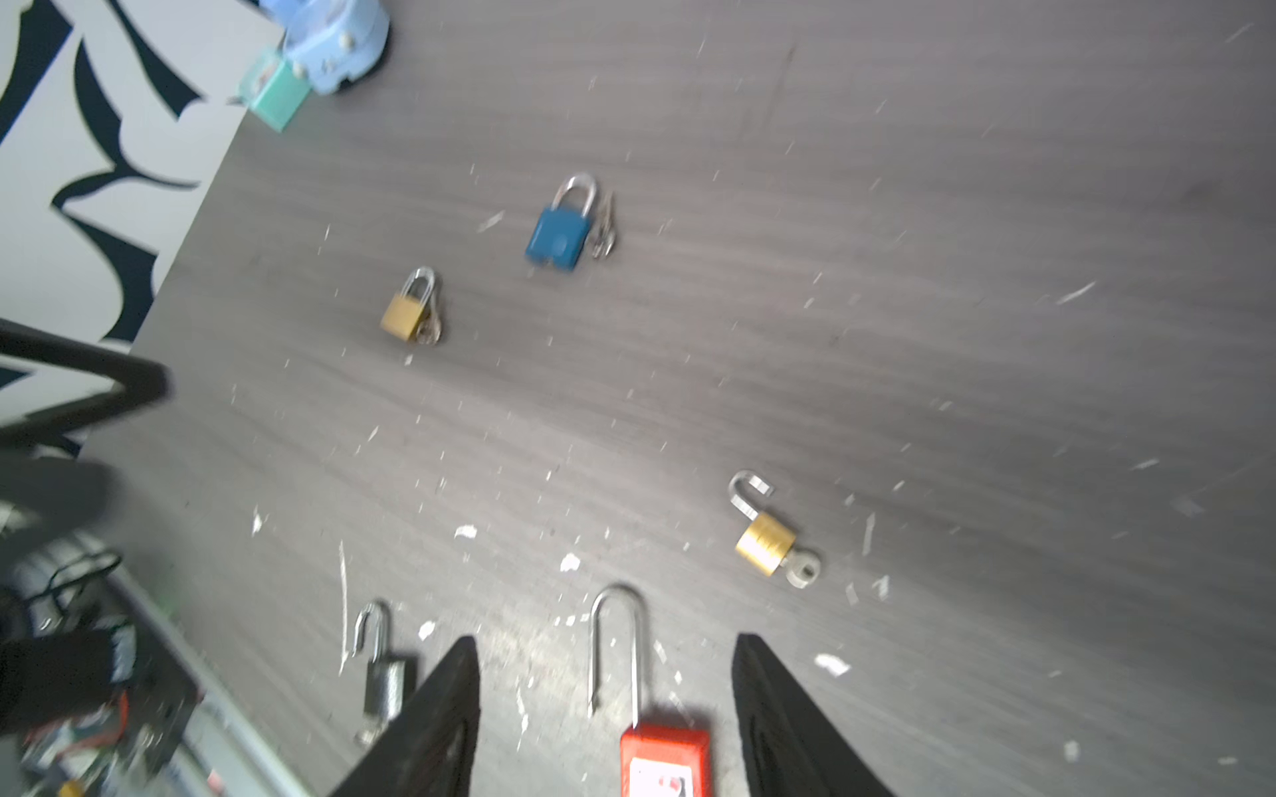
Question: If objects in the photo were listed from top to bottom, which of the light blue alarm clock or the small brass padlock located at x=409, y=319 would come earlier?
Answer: the light blue alarm clock

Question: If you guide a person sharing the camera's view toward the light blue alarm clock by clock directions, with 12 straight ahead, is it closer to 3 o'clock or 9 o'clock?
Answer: 9 o'clock

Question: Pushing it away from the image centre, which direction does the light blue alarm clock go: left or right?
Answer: left

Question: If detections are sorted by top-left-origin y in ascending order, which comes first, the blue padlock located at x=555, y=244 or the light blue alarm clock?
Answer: the light blue alarm clock

